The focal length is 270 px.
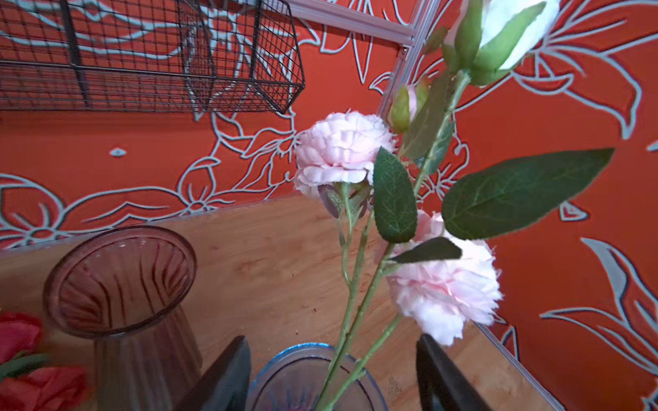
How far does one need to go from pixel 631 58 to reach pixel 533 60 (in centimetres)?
12.3

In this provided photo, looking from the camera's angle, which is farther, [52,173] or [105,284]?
[52,173]

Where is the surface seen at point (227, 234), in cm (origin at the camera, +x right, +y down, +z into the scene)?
(-20.4, 5.3, 55.3)

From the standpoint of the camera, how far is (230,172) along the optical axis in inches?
22.86

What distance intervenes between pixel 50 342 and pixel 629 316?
833 mm

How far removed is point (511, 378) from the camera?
489 millimetres

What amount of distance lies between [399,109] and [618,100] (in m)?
0.449

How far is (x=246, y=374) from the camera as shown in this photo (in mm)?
95

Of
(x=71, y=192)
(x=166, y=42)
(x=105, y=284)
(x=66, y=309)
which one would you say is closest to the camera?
(x=66, y=309)

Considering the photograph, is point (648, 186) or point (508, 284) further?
point (508, 284)

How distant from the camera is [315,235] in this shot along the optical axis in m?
0.618

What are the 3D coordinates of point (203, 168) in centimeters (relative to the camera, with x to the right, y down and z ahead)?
(-25.0, -7.1, 54.0)

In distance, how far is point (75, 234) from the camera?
18.78 inches

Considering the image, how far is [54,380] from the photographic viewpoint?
293mm

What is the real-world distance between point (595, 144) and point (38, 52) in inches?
30.88

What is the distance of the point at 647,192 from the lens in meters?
0.389

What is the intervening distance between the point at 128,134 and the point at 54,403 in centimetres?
33.1

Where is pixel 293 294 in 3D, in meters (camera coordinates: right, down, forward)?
(-0.063, 0.149, 0.493)

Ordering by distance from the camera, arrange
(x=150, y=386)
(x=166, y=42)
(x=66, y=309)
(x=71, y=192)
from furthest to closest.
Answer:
(x=71, y=192)
(x=166, y=42)
(x=150, y=386)
(x=66, y=309)

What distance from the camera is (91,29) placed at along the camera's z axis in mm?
334

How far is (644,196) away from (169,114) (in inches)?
29.21

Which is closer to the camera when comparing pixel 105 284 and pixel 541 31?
pixel 541 31

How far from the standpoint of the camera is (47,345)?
34.9 centimetres
